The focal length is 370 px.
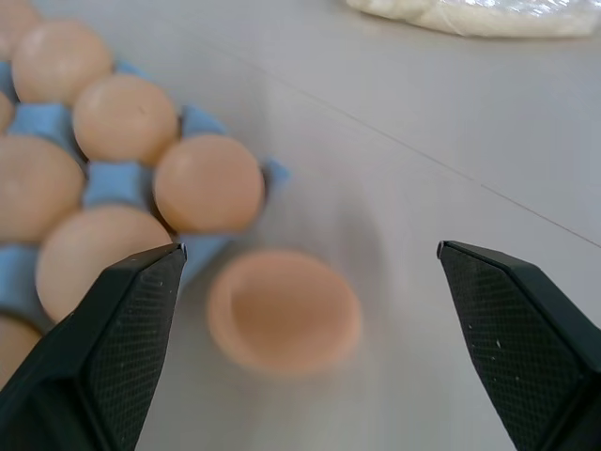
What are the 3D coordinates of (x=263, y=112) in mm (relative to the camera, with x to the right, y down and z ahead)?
(-18, -64, 216)

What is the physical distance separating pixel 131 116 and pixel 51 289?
69 mm

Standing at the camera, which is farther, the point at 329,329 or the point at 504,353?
the point at 329,329

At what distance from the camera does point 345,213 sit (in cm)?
16.8

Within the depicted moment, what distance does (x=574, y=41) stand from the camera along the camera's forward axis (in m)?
0.268

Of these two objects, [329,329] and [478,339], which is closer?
[478,339]

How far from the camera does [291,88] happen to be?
232mm

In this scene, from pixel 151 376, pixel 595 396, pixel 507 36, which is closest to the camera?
pixel 595 396

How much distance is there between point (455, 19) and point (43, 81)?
0.266 metres

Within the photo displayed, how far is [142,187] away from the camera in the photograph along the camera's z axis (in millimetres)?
136

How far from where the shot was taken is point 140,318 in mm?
71

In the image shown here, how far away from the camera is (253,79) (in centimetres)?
23.7

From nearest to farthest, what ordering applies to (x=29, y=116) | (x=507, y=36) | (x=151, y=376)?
(x=151, y=376), (x=29, y=116), (x=507, y=36)

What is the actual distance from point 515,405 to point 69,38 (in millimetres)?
199

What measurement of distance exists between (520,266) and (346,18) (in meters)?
0.276

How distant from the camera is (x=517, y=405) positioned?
68 mm

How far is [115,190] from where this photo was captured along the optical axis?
0.429 ft

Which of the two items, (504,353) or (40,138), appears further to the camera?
(40,138)

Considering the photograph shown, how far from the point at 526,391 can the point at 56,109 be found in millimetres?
176

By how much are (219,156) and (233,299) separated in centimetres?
5.1

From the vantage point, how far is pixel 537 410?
63 millimetres

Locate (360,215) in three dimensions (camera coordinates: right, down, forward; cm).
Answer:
(3.0, -0.3, 16.7)

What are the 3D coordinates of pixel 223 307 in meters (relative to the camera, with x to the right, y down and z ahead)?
(-0.023, 0.027, 0.120)
